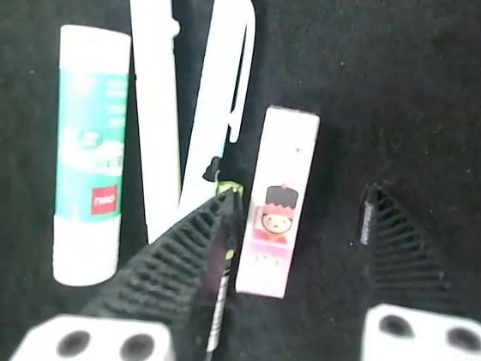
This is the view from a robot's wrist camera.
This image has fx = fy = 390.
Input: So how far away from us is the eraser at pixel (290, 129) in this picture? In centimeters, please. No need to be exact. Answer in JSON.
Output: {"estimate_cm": 12}
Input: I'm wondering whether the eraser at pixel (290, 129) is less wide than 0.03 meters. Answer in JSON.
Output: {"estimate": true}
